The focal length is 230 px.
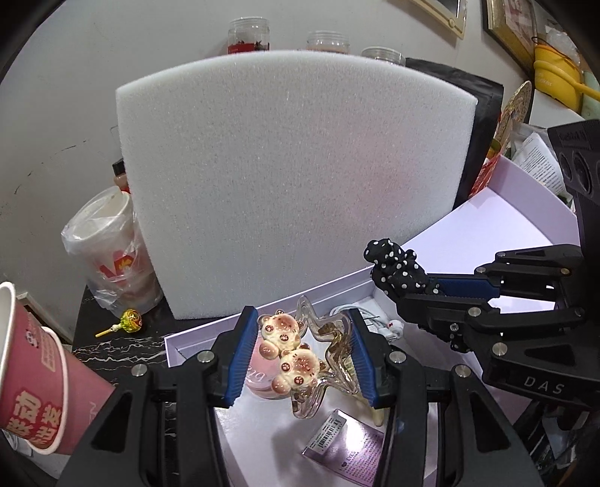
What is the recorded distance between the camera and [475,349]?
0.071 metres

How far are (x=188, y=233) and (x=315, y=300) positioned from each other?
0.130 metres

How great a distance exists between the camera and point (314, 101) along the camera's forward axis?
0.140m

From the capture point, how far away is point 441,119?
6.35 inches

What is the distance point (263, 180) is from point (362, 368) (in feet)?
0.479

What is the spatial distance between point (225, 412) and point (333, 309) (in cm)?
15.0

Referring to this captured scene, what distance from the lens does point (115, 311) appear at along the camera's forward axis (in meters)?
0.208

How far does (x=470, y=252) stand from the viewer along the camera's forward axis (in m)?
0.197

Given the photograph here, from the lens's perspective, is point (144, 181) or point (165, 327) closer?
point (144, 181)

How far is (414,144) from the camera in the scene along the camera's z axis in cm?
17.4

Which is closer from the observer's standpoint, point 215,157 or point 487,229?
point 215,157

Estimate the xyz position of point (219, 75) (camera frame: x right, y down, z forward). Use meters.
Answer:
(-0.055, -0.123, 0.117)

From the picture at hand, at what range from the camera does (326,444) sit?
0.134 meters

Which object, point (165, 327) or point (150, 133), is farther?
point (165, 327)

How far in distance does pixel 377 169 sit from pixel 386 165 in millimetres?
10

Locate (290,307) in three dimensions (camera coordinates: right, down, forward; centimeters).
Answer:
(-0.8, 4.8, 20.2)

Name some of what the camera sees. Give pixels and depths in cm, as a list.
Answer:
- open lilac box (210, 333): 17.7 cm
- lollipop (127, 321): 19.8 cm
- big white foam slab (293, 180): 17.5 cm
- bagged cup (109, 255): 16.7 cm

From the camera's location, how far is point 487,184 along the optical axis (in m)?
0.247
